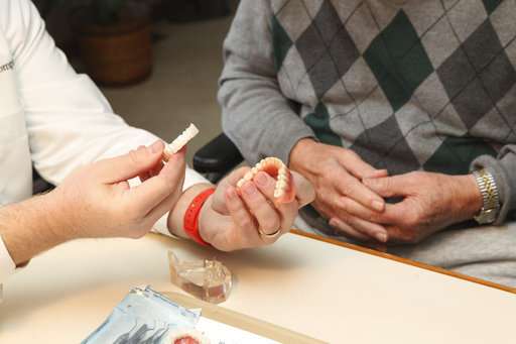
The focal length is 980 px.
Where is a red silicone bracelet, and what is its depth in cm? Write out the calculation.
Position in the image: (195, 216)
Edge pixels: (192, 239), (202, 192)
Apparent size = √((202 - 192)² + (239 - 192)²) = 48 px
Actual size ≈ 5.6 cm
Distance = focal length × actual size / apparent size = 980 × 5.6 / 48 = 114.3 cm
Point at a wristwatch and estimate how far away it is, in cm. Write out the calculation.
Position in the image: (487, 197)
Edge pixels: (485, 169), (489, 223)
Apparent size = √((489 - 485)² + (223 - 169)²) = 54 px
Actual size ≈ 6.9 cm
Distance = focal length × actual size / apparent size = 980 × 6.9 / 54 = 125.2 cm
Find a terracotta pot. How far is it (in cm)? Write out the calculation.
Position in the image: (115, 49)
Edge pixels: (73, 26), (151, 67)
Apparent size = √((151 - 73)² + (67 - 26)²) = 88 px
Actual size ≈ 27.5 cm
Distance = focal length × actual size / apparent size = 980 × 27.5 / 88 = 306.2 cm
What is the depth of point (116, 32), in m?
2.993
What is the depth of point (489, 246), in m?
1.246
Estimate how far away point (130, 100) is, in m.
3.006
